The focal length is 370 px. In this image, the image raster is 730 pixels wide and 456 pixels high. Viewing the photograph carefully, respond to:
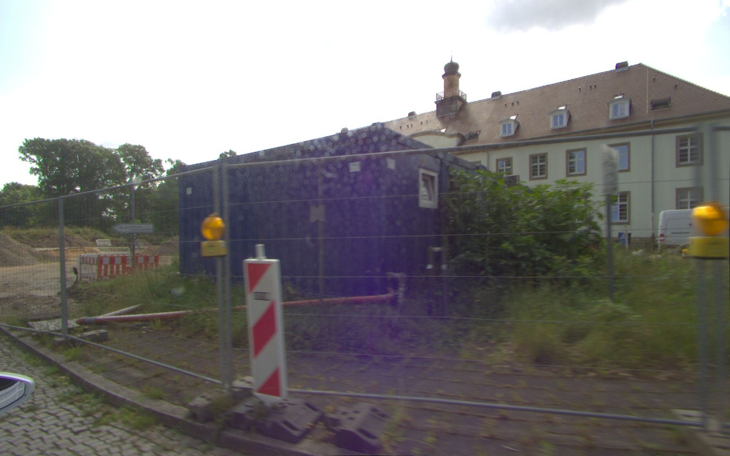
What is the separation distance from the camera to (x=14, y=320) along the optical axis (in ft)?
20.5

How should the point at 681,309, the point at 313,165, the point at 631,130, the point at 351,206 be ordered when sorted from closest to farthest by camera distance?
the point at 631,130 < the point at 681,309 < the point at 351,206 < the point at 313,165

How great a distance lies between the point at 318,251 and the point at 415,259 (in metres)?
1.75

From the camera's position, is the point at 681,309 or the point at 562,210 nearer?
the point at 681,309

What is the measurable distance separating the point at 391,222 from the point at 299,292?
2160 mm

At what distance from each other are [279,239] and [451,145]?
5070mm

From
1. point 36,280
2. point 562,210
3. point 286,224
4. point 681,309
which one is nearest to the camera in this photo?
point 681,309

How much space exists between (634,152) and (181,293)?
110 feet

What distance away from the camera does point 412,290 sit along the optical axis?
6.24 m

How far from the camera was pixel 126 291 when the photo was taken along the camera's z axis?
7692mm

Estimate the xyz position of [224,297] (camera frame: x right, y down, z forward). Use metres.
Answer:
(-2.18, 0.93, 5.77)

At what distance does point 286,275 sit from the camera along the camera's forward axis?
7052mm

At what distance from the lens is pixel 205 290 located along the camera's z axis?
6697 mm

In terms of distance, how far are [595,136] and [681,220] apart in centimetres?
2290

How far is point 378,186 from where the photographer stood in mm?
5755

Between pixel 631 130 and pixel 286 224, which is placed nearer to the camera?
pixel 631 130

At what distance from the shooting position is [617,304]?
14.7 feet

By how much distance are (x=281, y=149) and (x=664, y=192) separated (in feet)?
104

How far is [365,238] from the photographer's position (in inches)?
235

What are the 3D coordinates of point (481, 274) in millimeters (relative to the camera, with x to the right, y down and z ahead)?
(2086, 691, 6692)

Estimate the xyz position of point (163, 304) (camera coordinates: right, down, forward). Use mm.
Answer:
(-3485, 1155, 6446)

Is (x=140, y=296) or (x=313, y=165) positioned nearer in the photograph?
(x=313, y=165)

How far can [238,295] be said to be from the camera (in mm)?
6334
